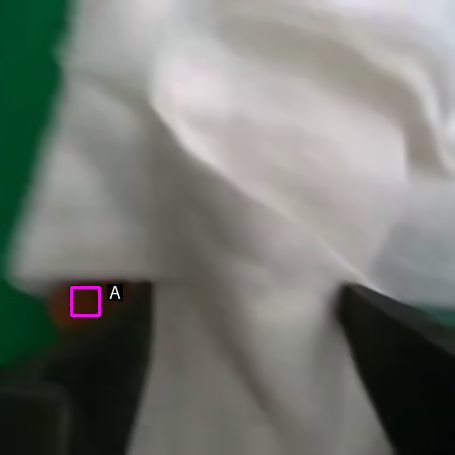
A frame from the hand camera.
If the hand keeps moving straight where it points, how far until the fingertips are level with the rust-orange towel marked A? 0.3 inches
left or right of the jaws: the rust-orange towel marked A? left
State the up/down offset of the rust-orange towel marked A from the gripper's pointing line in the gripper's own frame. down by 0.2 inches
